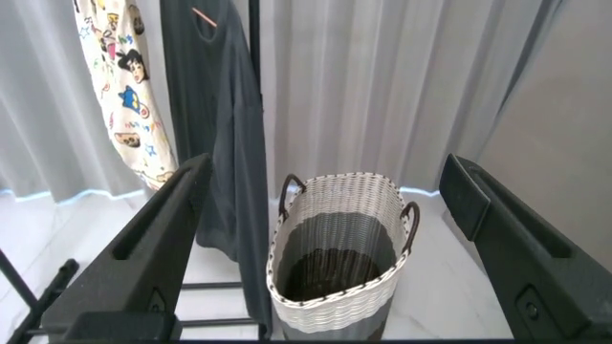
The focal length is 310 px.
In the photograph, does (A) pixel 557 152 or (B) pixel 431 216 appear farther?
(B) pixel 431 216

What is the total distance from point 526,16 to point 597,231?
2.802 ft

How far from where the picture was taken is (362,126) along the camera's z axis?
4.454 feet

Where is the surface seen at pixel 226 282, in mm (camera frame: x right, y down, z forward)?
(-273, 396, 1081)

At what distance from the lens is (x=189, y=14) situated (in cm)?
48.3

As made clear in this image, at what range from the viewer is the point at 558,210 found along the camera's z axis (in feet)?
3.10

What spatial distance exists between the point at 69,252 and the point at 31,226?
0.25 metres

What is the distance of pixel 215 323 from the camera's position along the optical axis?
37.61 inches

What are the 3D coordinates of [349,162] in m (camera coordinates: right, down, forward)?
(0.221, -0.036, 1.478)

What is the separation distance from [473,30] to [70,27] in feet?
4.93

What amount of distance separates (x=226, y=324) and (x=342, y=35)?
3.546ft

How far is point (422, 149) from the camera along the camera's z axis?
58.12 inches

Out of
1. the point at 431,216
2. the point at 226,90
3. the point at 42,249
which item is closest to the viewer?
the point at 226,90

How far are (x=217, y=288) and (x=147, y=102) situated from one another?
77.1 cm

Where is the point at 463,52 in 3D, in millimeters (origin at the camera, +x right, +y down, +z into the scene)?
(647, -479, 1233)

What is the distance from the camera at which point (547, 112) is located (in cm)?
100.5

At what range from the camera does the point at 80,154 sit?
53.80 inches

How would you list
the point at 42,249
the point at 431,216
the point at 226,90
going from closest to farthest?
the point at 226,90 → the point at 42,249 → the point at 431,216

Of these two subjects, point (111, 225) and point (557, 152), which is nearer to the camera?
point (557, 152)

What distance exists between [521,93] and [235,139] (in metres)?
1.12

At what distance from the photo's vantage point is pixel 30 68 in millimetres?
1143

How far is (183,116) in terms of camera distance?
0.56 meters

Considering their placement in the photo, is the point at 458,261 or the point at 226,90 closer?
the point at 226,90
